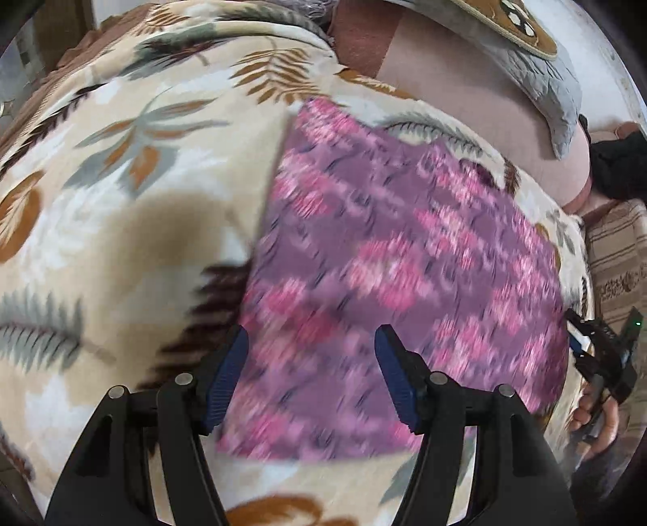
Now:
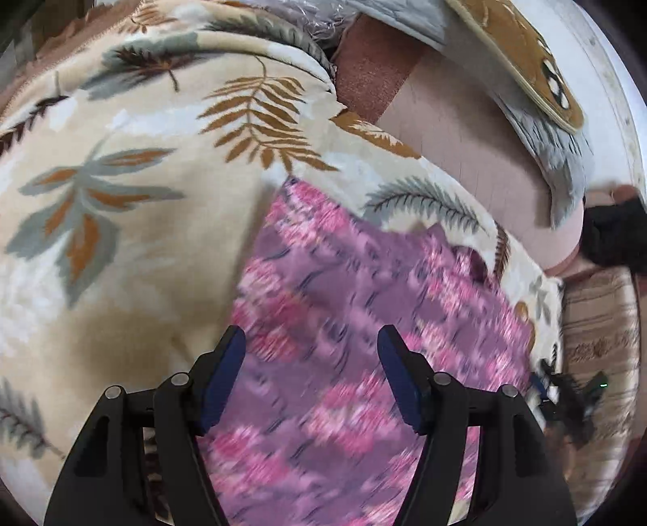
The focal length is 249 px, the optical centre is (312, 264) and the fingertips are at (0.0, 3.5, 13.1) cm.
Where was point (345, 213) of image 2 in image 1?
[355, 120]
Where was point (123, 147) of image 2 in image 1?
[171, 102]
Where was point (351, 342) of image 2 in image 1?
[375, 208]
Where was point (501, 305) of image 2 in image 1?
[515, 209]
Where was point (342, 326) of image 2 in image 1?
[367, 195]
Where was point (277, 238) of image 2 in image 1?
[304, 137]
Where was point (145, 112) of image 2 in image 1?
[183, 80]
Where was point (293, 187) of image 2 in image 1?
[311, 102]
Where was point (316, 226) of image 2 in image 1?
[334, 128]
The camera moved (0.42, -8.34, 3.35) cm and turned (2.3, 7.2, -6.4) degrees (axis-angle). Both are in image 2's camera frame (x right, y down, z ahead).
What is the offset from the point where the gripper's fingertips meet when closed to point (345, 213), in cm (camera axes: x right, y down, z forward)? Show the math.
In image 1: (355, 120)
Lens distortion: too large to triangulate
Depth by eye ≈ 17.5 cm
Right of the camera = (x − centre x) × depth ÷ focal length = (345 − 312) × 17.5 ÷ 249 = 2.3 cm
Down from the camera = (y − centre y) × depth ÷ focal length = (213 − 264) × 17.5 ÷ 249 = -3.6 cm
Offset = (right, down, depth) − fingertips = (2.3, -3.6, 17.5) − (0.0, 3.5, 13.1) = (2.3, -7.1, 4.4) cm
Is that point where the fingertips would close? no
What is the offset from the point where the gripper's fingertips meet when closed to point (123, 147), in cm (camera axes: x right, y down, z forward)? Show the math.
In image 1: (171, 102)
Lens distortion: too large to triangulate
Depth by eye ≈ 14.2 cm
Right of the camera ≈ -15.5 cm
Down from the camera ≈ -9.5 cm
Offset = (right, down, depth) − fingertips = (-15.5, -9.5, 14.2) − (0.0, 3.5, 13.1) = (-15.5, -13.0, 1.1) cm
Is that point where the fingertips would close? no
